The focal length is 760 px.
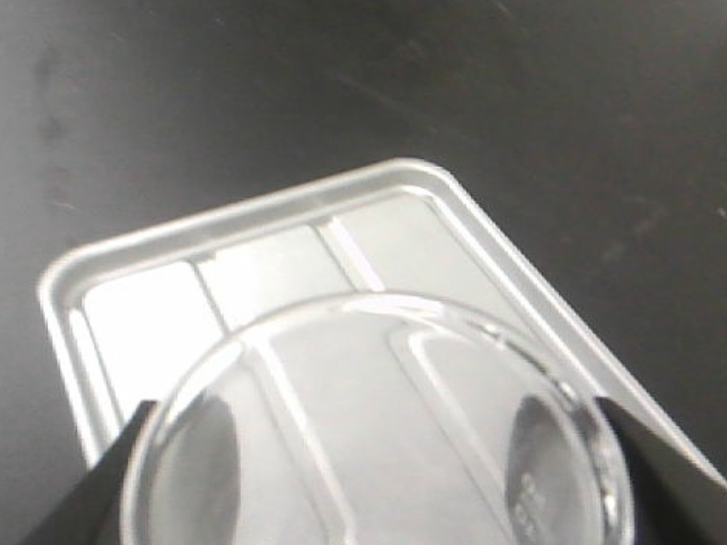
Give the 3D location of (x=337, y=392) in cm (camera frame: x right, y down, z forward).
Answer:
(-0.5, 2.1, 13.2)

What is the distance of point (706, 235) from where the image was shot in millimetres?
291

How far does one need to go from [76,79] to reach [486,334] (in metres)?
0.281

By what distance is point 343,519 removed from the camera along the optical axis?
7.82 inches

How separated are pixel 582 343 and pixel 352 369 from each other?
13.6cm

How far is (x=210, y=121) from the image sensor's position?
322 mm

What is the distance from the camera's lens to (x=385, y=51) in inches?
14.56

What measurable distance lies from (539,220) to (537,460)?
0.627 ft

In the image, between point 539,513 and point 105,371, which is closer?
point 539,513

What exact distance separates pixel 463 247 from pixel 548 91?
12.2 centimetres

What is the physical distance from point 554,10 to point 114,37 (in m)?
0.228

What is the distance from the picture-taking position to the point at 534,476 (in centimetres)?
11.1

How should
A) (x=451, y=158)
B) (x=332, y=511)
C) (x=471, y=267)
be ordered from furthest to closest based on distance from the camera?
1. (x=451, y=158)
2. (x=471, y=267)
3. (x=332, y=511)

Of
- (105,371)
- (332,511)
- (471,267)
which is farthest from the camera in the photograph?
(471,267)

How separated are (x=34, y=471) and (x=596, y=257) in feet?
0.637

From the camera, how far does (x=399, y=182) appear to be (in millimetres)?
290

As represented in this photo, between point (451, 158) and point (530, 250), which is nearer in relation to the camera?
point (530, 250)

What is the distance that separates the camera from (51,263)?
0.259 meters

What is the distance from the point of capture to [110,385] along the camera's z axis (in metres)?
0.224

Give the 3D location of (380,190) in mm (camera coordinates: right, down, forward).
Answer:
(6, -31, 287)

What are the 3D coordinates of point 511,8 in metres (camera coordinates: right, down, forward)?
(0.080, -0.142, 0.410)

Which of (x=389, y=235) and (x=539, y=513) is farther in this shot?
(x=389, y=235)

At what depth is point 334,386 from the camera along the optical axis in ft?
0.426
